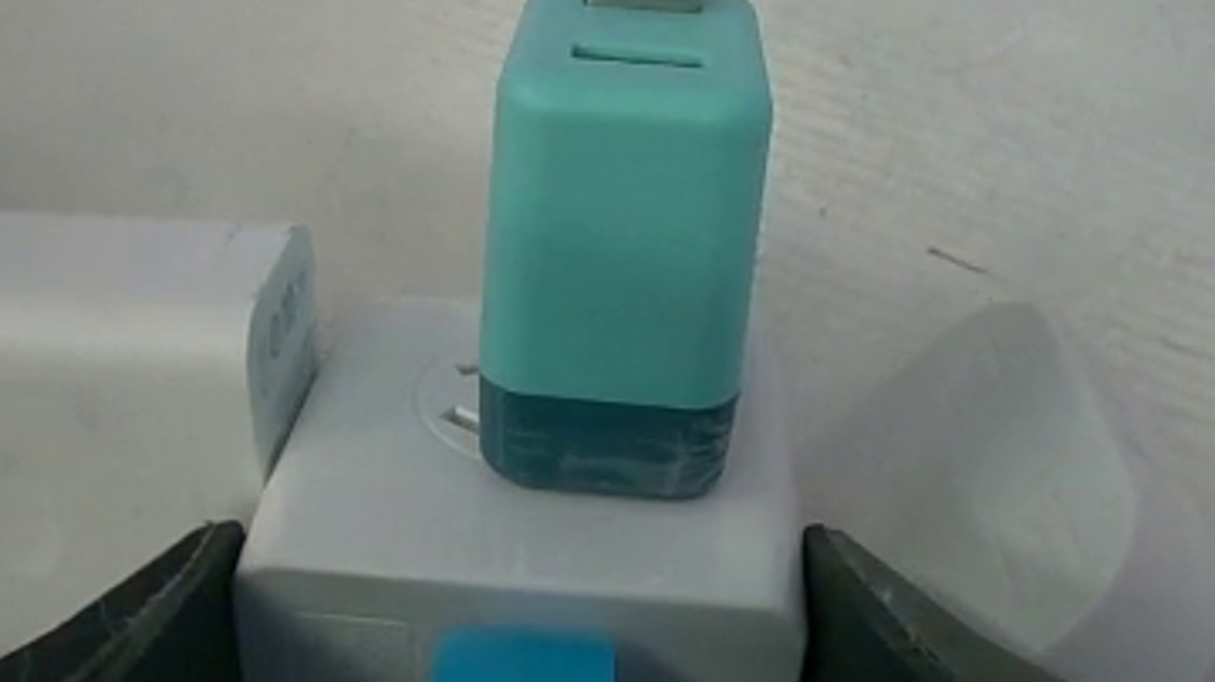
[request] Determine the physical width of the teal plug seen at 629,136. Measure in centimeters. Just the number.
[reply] 2.5
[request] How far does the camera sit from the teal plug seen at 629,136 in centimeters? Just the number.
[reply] 11.9
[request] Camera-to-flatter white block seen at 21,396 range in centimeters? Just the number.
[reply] 14.4
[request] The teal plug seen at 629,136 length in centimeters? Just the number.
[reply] 4.9
